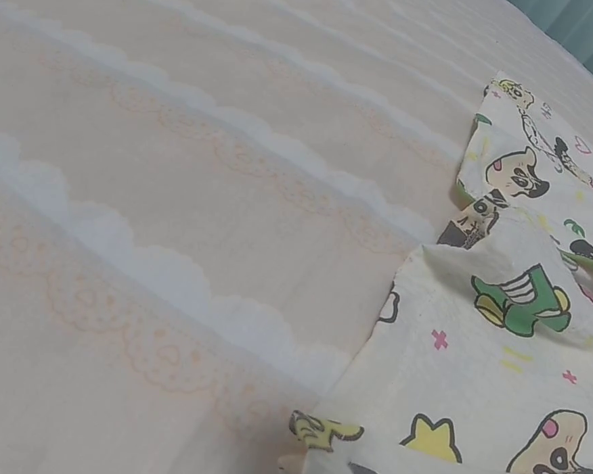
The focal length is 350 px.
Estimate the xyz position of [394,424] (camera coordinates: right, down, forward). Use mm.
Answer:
(28, 55, 90)

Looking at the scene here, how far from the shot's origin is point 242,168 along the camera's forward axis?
0.137 metres

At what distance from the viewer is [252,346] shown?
0.096m

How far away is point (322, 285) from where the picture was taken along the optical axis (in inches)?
4.49

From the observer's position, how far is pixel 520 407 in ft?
0.337

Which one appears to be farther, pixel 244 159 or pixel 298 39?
pixel 298 39

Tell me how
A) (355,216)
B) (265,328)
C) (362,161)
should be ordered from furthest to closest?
(362,161), (355,216), (265,328)

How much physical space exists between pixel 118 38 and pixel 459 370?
230 mm

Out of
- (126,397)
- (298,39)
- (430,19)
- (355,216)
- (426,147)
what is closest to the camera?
(126,397)

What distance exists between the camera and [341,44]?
237 millimetres

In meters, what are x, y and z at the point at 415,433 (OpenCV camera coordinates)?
(0.035, 0.058, 0.090)

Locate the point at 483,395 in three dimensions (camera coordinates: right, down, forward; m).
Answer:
(0.065, 0.054, 0.103)

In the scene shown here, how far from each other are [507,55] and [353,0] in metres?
0.247

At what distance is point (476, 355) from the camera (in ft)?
0.367

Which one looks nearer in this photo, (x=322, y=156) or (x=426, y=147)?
(x=322, y=156)

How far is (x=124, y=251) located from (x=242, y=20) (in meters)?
0.190

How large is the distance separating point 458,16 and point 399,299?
1.729ft

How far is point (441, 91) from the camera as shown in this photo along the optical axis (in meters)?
0.240

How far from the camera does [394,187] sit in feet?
0.510

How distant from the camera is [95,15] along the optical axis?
18.8 cm

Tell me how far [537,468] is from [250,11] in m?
0.308

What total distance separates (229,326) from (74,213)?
6.4cm

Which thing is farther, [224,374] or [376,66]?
[376,66]
